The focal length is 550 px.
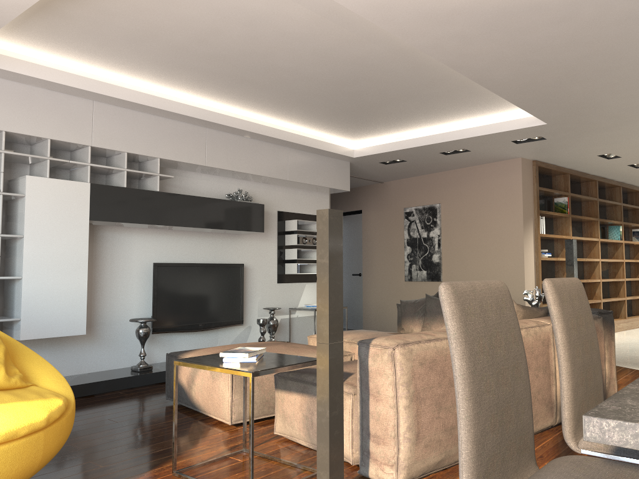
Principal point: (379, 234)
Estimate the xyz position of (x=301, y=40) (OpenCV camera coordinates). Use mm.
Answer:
(-570, -1413, 4013)

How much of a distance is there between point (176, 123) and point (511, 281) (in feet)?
14.9

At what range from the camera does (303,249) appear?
22.6ft

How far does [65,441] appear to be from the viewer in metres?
2.65

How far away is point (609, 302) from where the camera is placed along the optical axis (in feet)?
30.8

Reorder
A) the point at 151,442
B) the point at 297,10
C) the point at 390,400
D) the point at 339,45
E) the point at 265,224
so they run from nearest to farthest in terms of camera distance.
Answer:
the point at 390,400 → the point at 151,442 → the point at 297,10 → the point at 339,45 → the point at 265,224

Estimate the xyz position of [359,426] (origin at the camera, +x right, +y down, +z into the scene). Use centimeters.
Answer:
(-10, 95, 272)

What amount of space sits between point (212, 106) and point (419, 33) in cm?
285

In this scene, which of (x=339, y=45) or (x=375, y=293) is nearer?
(x=339, y=45)

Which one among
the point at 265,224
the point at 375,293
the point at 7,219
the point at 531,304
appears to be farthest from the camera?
the point at 375,293

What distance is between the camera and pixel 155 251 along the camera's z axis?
18.2ft

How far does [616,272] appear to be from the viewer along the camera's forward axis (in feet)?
30.7

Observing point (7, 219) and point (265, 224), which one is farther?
point (265, 224)

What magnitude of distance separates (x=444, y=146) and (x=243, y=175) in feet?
7.80

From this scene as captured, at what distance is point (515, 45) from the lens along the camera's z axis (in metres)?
3.68

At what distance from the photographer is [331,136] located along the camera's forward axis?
6.81 m

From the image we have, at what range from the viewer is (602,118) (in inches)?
214

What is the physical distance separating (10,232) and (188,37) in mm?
2180

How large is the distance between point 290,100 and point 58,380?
3304mm

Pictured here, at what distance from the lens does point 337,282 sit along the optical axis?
2.40 meters

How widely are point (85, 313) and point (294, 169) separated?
2.87 m

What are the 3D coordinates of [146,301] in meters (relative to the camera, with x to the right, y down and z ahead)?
(-2.31, 0.67, 5.44)

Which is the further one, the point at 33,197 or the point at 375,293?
the point at 375,293
